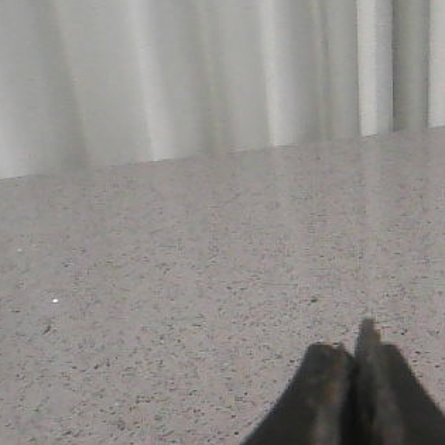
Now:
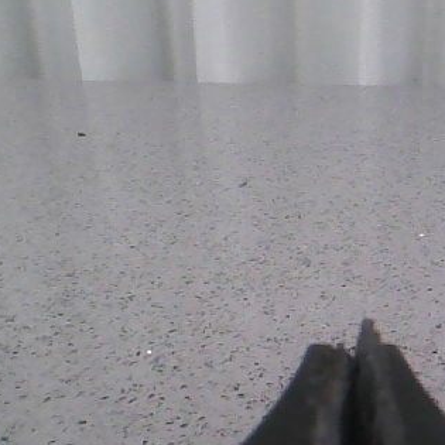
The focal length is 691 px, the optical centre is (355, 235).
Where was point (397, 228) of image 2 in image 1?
[202, 357]
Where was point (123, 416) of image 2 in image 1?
out of view
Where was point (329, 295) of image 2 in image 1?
out of view
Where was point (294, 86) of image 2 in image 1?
[85, 170]
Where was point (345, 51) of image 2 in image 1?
[132, 127]
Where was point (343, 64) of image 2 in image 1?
[133, 139]
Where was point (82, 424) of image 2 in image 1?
out of view
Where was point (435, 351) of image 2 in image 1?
out of view
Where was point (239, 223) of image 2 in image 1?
[48, 382]
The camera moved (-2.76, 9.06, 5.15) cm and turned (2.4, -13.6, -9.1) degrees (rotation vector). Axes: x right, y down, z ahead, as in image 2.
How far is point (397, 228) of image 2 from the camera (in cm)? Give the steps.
Match in image 1: (202, 357)
Lens distortion: small
With the camera's turn undone = (202, 357) rotated by (-2.4, 13.6, 9.1) degrees = (348, 371)
Parallax in y = 371 − 228 = 143 px
Pixels from centre = 371 − 235 = 136 px
Depth = (focal length × move down − pixels from centre × move ahead) / parallax = (691 × 9.06 − 136 × 5.15) / 143 = (6260.46 − 700.4) / 143 = 5560.06 / 143 = 38.9 cm
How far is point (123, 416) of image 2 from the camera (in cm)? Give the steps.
Match in image 1: out of view, so can't triangulate
Depth by eye ≈ 24.1 cm
